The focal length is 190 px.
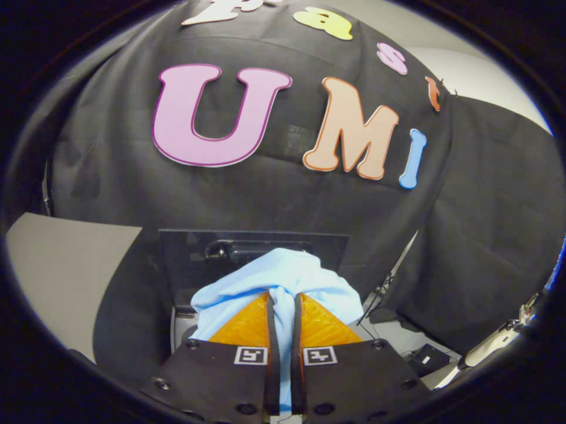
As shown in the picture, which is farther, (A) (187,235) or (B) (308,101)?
(B) (308,101)

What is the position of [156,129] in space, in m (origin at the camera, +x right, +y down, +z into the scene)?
(-0.290, -0.218, 0.332)

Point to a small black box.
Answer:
[428,355]

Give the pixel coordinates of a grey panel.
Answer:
[68,277]

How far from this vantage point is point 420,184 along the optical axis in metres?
0.665

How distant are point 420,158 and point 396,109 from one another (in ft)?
0.865

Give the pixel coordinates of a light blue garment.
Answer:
[287, 277]

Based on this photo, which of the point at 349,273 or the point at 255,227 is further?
the point at 349,273

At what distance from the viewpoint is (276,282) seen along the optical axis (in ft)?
0.428

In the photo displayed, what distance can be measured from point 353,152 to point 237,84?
1.219 ft

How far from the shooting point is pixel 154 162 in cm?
36.6

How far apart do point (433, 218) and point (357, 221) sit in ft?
1.848

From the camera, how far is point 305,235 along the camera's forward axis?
0.329 meters

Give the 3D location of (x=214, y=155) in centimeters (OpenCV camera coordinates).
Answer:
(-15.7, -15.0, 40.5)

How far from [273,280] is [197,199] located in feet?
1.244

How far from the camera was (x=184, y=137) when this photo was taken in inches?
14.37

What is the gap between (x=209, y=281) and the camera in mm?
303

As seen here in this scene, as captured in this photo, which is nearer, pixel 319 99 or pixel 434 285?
pixel 319 99

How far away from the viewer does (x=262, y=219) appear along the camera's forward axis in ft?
1.697

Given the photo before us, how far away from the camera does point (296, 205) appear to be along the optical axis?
1.737ft
